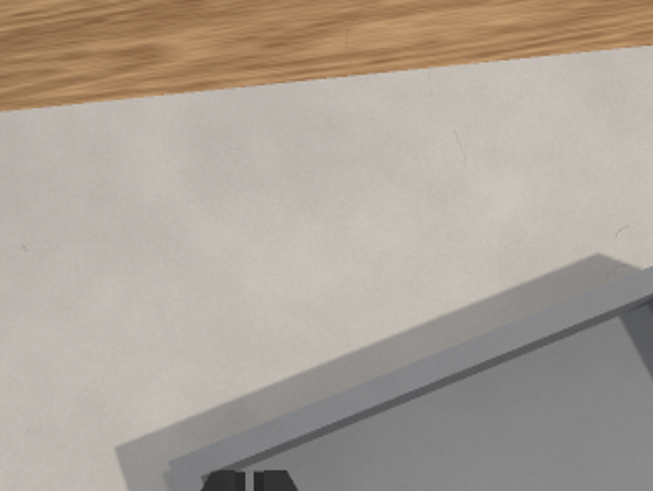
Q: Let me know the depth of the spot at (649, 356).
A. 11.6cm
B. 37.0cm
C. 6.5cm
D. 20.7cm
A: D.
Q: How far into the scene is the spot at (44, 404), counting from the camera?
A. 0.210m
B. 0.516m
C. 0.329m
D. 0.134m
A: A.
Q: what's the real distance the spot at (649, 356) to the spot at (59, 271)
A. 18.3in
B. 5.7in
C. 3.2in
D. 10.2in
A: B.
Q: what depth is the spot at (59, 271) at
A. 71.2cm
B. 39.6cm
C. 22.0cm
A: C.
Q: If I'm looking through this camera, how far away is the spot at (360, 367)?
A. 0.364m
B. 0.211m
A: B.
